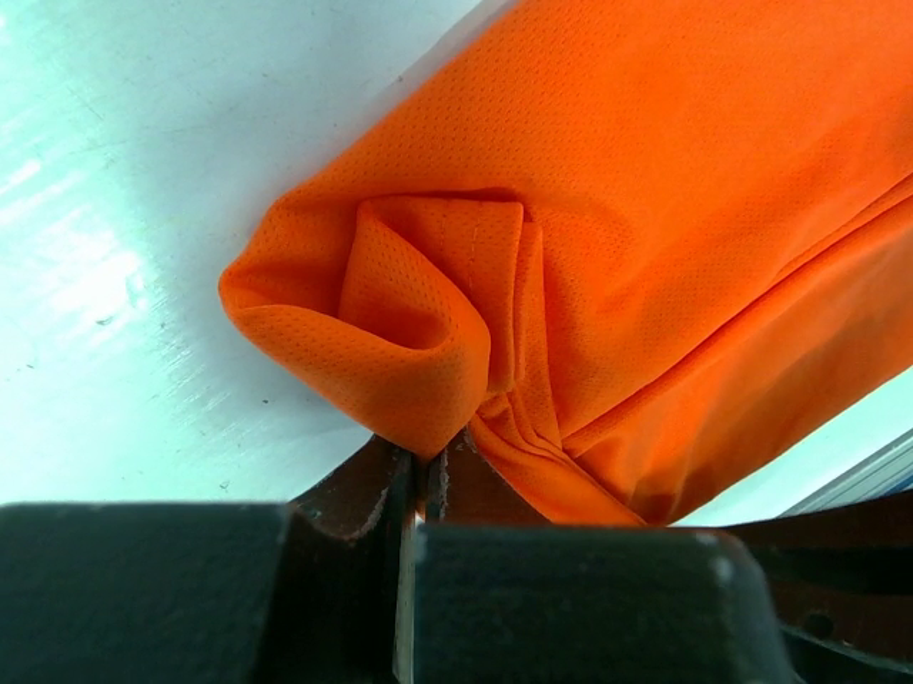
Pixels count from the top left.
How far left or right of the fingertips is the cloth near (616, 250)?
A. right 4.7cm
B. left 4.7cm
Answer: A
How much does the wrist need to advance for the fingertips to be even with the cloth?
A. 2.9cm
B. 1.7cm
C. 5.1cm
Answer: A
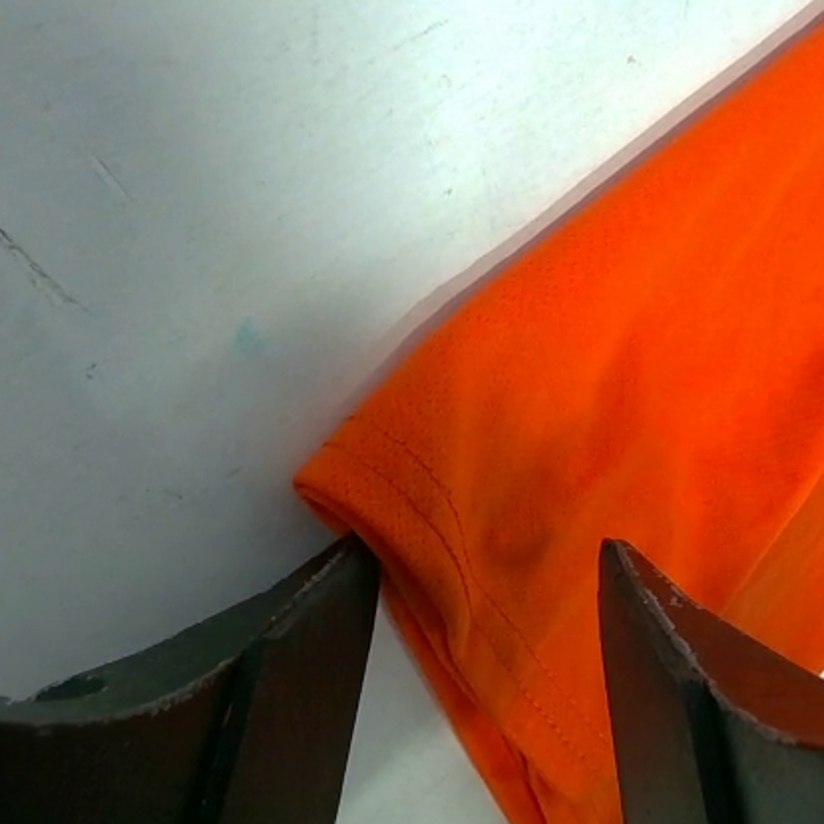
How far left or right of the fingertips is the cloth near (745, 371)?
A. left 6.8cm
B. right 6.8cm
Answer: B
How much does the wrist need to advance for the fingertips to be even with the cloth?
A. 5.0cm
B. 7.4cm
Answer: B
